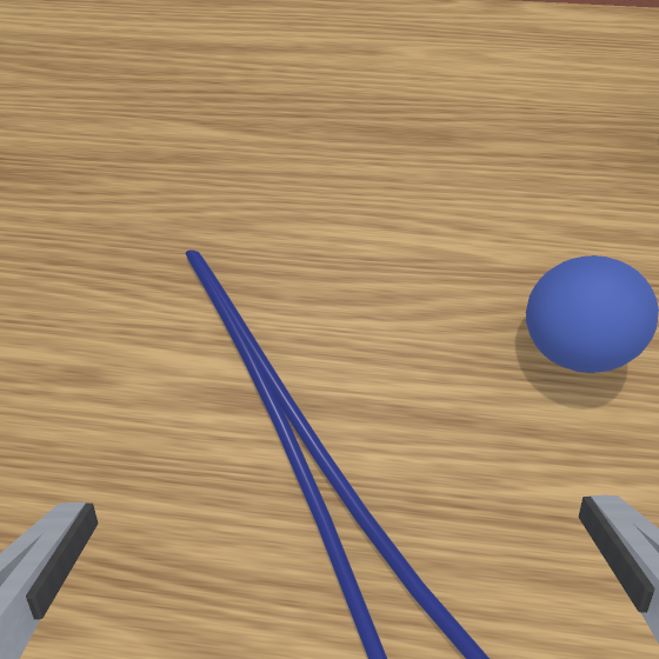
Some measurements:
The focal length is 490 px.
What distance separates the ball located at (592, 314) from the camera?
approximately 160 mm
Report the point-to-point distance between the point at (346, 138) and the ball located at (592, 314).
approximately 147 mm
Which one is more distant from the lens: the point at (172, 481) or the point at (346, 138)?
the point at (346, 138)
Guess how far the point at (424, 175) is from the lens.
approximately 235 mm
